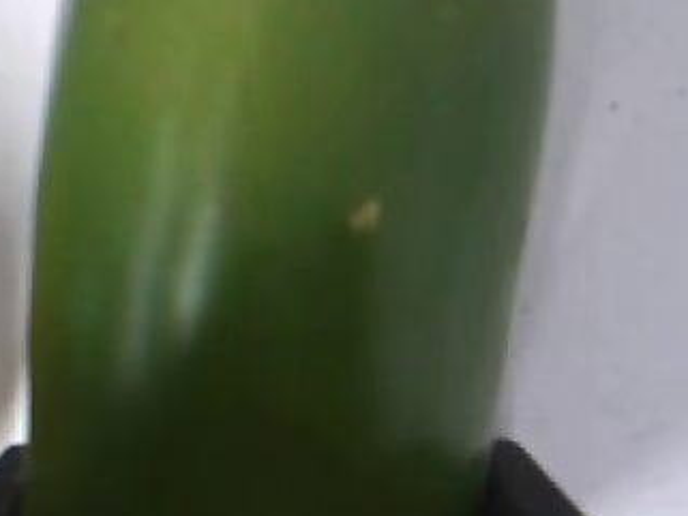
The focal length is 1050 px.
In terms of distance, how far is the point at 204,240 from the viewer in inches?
3.02

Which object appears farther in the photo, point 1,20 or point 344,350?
point 1,20

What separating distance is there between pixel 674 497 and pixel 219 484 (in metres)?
0.066

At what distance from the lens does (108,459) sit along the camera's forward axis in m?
0.083

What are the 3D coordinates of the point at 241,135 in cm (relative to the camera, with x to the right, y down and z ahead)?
(-0.7, -0.9, 7.6)

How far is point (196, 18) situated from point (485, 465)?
0.053m

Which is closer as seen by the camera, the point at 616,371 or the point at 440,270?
the point at 440,270

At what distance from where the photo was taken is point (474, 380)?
0.093 metres

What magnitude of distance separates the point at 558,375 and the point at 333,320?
50 mm

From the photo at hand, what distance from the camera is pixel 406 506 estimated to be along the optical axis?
3.46 inches

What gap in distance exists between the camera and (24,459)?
95 millimetres

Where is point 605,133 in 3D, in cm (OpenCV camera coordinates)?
(2.7, -1.3, 11.2)

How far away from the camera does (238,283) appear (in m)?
0.077

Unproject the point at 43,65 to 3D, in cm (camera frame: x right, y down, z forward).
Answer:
(-3.3, -2.1, 11.5)

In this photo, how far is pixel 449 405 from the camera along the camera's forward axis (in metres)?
0.089

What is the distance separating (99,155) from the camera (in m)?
0.080

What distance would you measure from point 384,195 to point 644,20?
1.75 inches

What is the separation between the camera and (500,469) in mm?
107
